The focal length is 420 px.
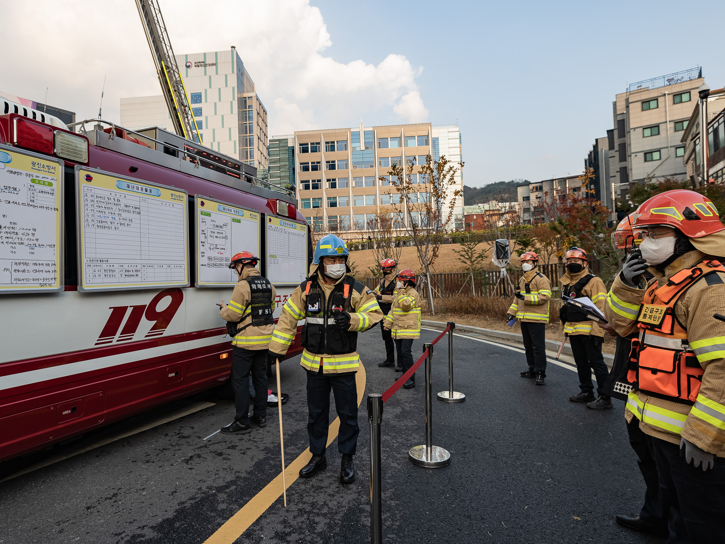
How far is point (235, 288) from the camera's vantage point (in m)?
4.78

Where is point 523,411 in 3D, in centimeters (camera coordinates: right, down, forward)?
(193, 169, 519)

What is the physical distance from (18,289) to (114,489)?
67.4 inches

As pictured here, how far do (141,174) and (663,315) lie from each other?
4267mm

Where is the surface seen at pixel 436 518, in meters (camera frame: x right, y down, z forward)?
(0.50, 1.69, 2.88)

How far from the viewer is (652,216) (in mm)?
2318

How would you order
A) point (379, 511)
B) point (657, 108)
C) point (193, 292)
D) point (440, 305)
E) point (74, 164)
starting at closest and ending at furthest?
point (379, 511)
point (74, 164)
point (193, 292)
point (440, 305)
point (657, 108)

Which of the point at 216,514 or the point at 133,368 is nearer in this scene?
the point at 216,514

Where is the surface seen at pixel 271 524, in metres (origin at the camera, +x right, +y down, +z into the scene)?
(-0.62, 1.71, 2.77)

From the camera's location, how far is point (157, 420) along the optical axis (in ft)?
15.7

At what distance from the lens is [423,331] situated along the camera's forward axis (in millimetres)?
12543

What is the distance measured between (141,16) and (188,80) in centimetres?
6521

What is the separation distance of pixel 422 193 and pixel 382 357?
11124 mm

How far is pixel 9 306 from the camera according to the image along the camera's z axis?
283 cm

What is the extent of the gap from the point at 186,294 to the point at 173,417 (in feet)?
5.33

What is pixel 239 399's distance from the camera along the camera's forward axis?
4546 mm

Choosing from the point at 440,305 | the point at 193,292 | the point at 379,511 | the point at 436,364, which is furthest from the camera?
the point at 440,305

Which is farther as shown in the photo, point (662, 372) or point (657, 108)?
point (657, 108)

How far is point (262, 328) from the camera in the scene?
4.74 metres

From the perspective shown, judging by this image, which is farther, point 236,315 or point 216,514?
point 236,315

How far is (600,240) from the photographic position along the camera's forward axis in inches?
479

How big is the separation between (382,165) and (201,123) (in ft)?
100

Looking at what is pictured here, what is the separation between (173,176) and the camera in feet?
14.5
